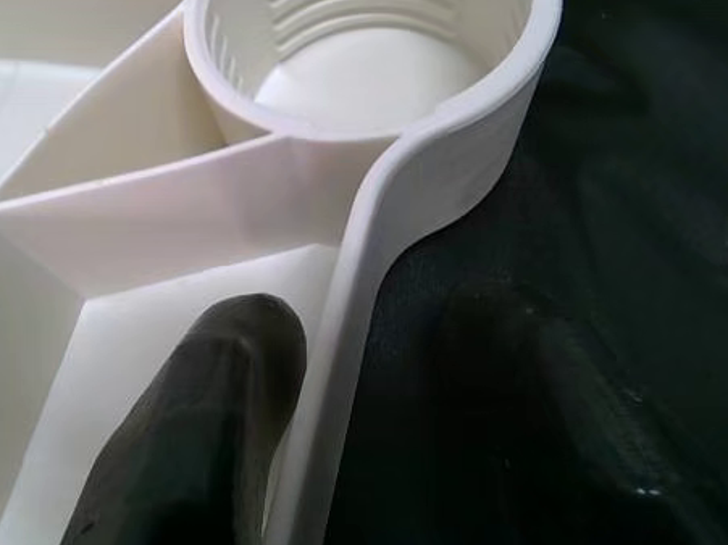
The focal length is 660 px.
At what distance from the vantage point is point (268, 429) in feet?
0.236

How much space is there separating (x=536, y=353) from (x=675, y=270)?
0.055 m

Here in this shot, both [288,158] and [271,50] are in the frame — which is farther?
[271,50]

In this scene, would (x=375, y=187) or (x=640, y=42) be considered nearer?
(x=375, y=187)

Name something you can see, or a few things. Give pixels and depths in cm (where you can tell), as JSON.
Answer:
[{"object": "wall", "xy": [347, 387]}, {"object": "round threaded socket", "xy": [372, 5], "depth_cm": 13.0}]

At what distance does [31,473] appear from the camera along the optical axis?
0.376 ft

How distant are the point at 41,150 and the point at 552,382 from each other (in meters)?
0.088

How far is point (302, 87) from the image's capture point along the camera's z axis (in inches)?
5.05

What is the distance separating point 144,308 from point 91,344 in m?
0.013

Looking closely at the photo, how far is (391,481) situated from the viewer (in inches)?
3.91

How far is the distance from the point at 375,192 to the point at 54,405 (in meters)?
0.075

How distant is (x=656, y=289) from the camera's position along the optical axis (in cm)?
11.3

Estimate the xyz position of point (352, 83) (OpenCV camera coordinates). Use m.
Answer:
(-0.002, -0.037, 0.127)

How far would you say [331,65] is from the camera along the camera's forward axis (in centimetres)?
13.0

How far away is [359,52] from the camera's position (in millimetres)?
130

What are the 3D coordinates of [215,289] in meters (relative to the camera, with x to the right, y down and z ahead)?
(-0.027, 0.003, 0.119)

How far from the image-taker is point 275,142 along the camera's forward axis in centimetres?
9.8
